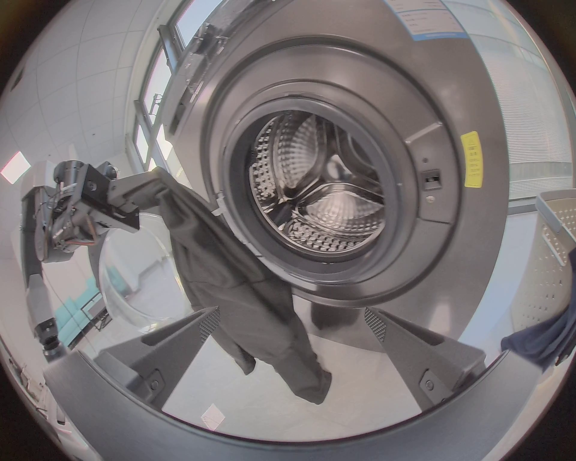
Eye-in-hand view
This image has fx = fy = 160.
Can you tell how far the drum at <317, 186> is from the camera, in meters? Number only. 0.516
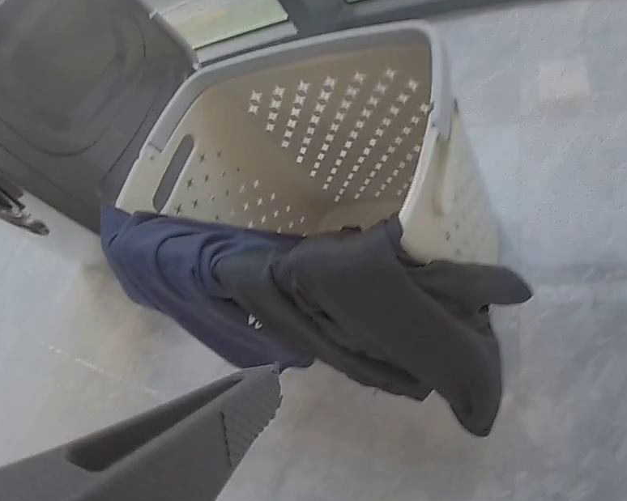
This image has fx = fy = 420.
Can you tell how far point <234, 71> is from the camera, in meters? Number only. 0.520
